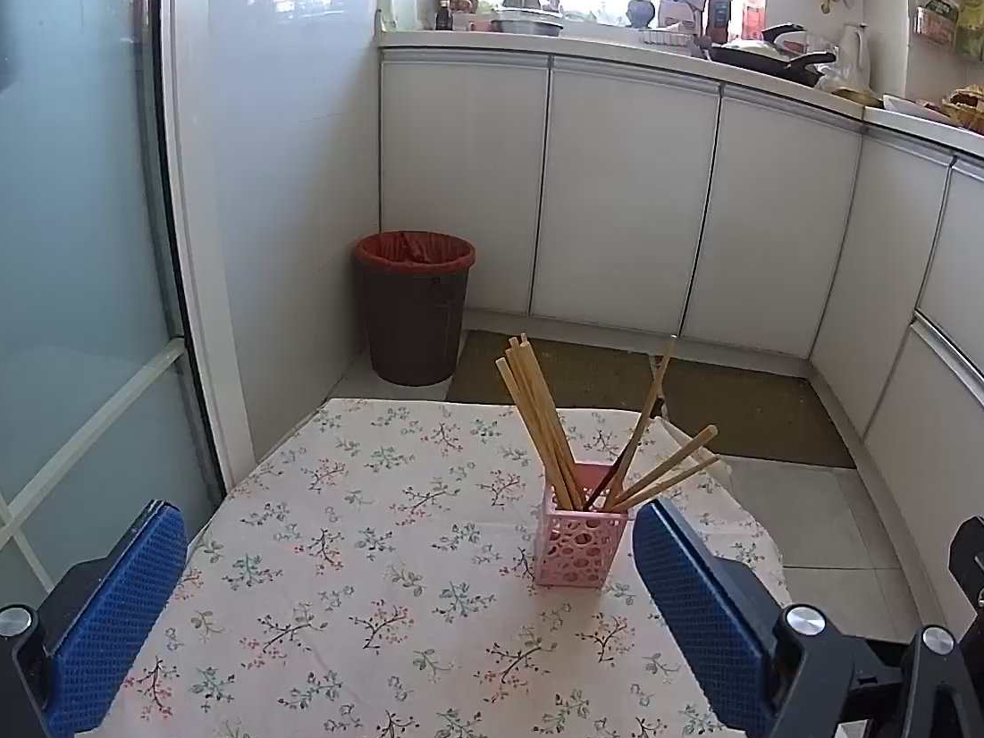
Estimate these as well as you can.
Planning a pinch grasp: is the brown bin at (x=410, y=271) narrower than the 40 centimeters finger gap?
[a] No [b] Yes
b
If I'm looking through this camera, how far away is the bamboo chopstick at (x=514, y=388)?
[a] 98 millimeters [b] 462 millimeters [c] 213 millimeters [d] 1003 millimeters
b
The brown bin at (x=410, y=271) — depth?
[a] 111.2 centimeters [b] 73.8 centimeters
a
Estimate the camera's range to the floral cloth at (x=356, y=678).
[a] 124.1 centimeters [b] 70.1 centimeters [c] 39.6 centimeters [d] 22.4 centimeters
c
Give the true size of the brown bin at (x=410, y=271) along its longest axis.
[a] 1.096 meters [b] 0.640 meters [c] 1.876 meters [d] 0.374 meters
d
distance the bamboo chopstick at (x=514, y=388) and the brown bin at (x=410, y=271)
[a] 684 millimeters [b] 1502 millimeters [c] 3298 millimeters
a
